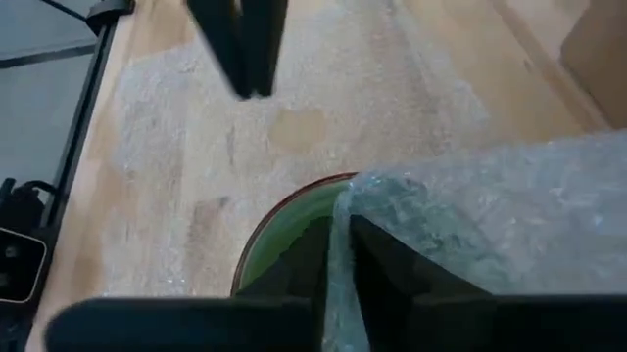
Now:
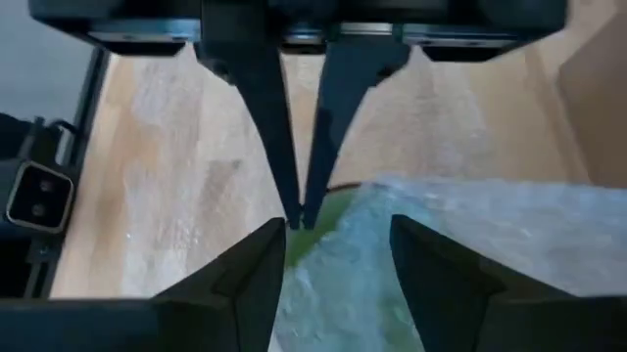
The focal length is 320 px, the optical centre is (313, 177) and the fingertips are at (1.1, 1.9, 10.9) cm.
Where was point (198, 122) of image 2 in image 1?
[181, 165]
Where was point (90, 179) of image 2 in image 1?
[68, 238]
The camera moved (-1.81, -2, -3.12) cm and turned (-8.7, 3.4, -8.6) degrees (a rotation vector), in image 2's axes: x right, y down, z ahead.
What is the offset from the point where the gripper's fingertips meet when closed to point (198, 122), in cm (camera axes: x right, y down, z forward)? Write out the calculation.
Match in image 1: (181, 165)
Lens distortion: small
With the camera's turn undone = (181, 165) rotated by (8.7, -3.4, 8.6) degrees = (162, 93)
Parallax in x = 162 - 198 = -36 px
Pixels from centre = 162 - 313 = -151 px
Depth = (focal length * move right - pixels from centre * move ahead) / parallax = (320 * (-1.81) - (-151) * (-3.12)) / (-36) = (-579.2 - 471.12) / (-36) = -1050.32 / (-36) = 29.2 cm
Right of the camera = (x - centre x) * depth / focal length = (198 - 313) * 29.2 / 320 = -10.5 cm
Down from the camera = (y - centre y) * depth / focal length = (122 - 177) * 29.2 / 320 = -5.0 cm
Offset = (right, down, depth) - fingertips = (-10.5, -5.0, 29.2) - (1.1, 1.9, 10.9) = (-11.6, -6.9, 18.3) cm
If I closed now, would that point be between the fingertips? no
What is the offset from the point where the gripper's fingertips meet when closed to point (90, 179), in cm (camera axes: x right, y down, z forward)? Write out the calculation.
Match in image 1: (68, 238)
Lens distortion: small
With the camera's turn undone = (68, 238) rotated by (8.7, -3.4, 8.6) degrees = (36, 151)
Parallax in x = 36 - 90 = -54 px
Pixels from centre = 36 - 313 = -277 px
Depth = (focal length * move right - pixels from centre * move ahead) / parallax = (320 * (-1.81) - (-277) * (-3.12)) / (-54) = (-579.2 - 864.24) / (-54) = -1443.44 / (-54) = 26.7 cm
Right of the camera ≈ -18.8 cm
Down from the camera ≈ 0.2 cm
Offset = (right, down, depth) - fingertips = (-18.8, 0.2, 26.7) - (1.1, 1.9, 10.9) = (-19.9, -1.7, 15.8) cm
If I closed now, would that point be between the fingertips? no
